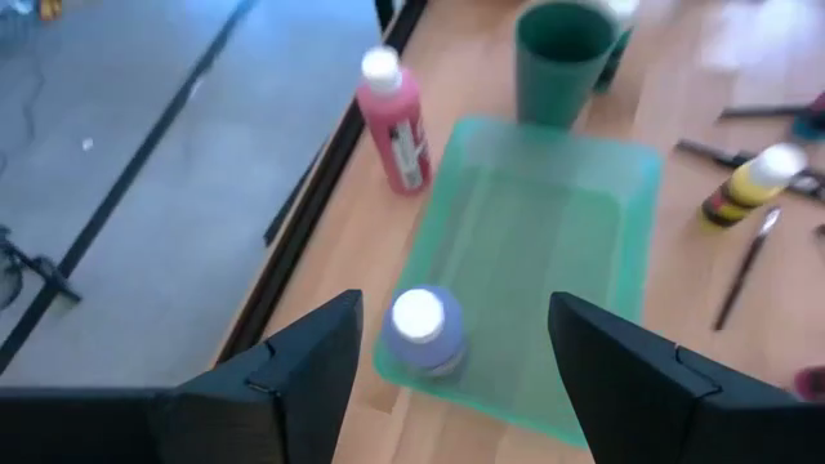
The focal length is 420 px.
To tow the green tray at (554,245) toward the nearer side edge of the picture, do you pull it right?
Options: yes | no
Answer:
yes
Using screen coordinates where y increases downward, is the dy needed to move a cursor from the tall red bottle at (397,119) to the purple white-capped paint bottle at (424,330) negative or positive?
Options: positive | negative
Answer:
positive
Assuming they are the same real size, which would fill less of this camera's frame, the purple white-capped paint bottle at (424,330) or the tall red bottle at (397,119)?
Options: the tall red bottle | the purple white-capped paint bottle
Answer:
the tall red bottle
